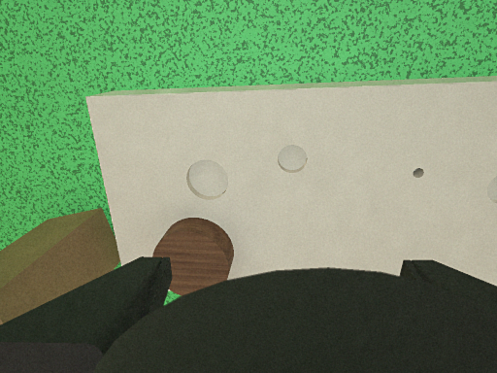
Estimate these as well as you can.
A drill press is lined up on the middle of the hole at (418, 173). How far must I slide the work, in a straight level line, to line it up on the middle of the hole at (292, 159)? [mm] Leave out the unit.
53
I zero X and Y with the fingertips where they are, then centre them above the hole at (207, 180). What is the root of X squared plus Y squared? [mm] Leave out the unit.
38
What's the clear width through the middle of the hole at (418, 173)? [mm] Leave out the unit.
4
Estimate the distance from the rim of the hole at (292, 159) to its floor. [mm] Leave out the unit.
4
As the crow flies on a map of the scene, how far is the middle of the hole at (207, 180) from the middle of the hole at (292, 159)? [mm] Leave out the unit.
40
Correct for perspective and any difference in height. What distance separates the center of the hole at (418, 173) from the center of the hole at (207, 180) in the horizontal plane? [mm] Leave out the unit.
91
